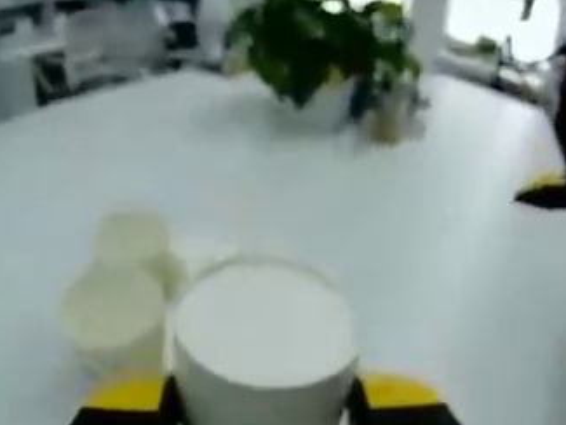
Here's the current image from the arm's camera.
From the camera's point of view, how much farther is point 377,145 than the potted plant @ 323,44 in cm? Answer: 11.0 cm, approximately.
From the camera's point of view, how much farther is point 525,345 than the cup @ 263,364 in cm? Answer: 21.7 cm, approximately.
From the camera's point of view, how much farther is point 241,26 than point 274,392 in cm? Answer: 56.4 cm, approximately.
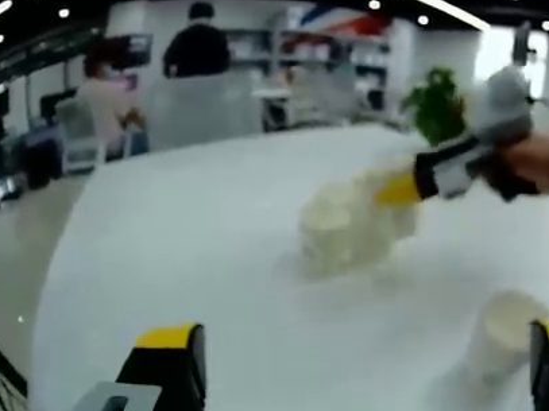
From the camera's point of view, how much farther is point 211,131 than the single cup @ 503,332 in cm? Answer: 93.9 cm, approximately.
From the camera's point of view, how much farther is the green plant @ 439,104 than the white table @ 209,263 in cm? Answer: 22.1 cm, approximately.
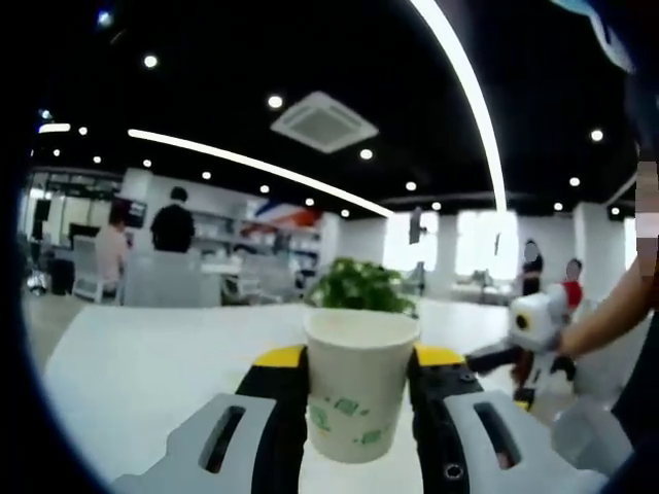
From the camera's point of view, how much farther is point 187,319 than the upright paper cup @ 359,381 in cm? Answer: 60.2 cm, approximately.
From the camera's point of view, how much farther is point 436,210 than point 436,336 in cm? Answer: 461.1 cm, approximately.
